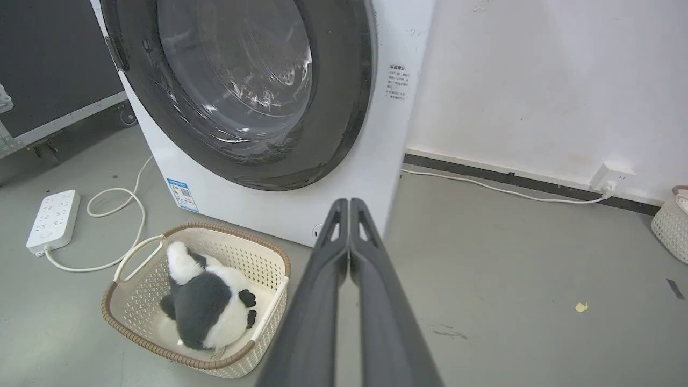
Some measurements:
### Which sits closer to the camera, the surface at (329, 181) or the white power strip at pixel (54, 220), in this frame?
surface at (329, 181)

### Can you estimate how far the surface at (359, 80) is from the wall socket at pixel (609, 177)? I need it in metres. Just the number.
0.988

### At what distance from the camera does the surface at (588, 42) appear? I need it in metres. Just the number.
0.675

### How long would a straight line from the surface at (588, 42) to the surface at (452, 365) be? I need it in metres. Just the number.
0.884

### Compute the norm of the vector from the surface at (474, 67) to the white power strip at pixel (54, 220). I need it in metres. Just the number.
1.319

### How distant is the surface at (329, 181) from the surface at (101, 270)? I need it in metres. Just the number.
0.627

